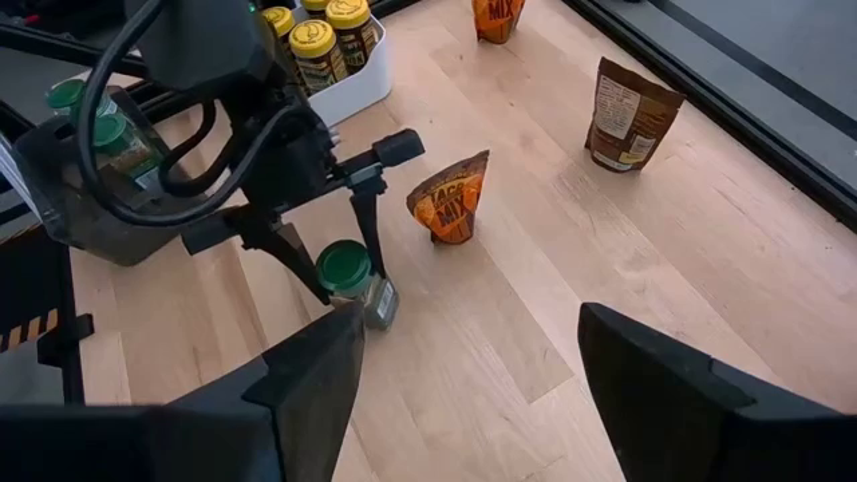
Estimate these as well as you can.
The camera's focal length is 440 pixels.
If this photo were printed on thin paper and held up to a light, would the green-lidded jar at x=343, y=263 look to the right or left of the brown packet at x=638, y=106 when seen from the front?
Left.

If this image loads line by line from the bottom up, which of the brown packet at x=638, y=106 or the green-lidded jar appears on screen first?
The green-lidded jar.

For a loop over y counting down from height-1 in top-left-origin pixel coordinates, which is reached first, the brown packet at x=638, y=106 or the green-lidded jar?
The green-lidded jar.

Which side of the brown packet at x=638, y=106, left or right in the image, would need padding to protect it from a sideways knock against the green-lidded jar?
Left.

